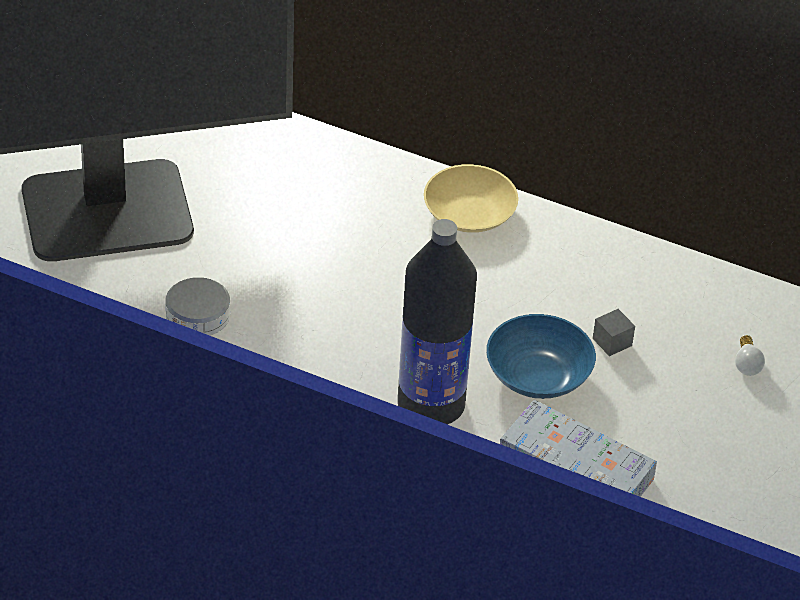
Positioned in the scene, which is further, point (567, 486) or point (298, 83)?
point (298, 83)

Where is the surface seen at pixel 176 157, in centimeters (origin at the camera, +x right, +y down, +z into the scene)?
(-31.6, -20.1, 354.9)

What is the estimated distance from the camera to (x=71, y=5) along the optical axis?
3.192 metres

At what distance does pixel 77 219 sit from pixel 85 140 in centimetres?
13.1

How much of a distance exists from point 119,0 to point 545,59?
846 mm

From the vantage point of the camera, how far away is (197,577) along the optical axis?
117.50 inches

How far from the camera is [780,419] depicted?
10.651ft

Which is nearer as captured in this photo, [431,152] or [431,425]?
[431,425]

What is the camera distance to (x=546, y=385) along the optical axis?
10.713 feet

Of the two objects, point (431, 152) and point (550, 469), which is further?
point (431, 152)

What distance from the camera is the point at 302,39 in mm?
4016

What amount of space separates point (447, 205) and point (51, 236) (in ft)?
1.798

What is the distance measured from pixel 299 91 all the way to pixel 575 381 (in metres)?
1.027

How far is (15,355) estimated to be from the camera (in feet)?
9.357

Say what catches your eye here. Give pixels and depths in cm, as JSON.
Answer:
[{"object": "monitor", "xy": [127, 92], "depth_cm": 331.6}, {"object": "bottle", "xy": [437, 327], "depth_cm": 308.1}]

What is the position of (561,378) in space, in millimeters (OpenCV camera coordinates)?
(210, 102, 3275)

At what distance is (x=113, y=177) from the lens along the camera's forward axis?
3.430 m

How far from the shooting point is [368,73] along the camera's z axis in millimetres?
4002
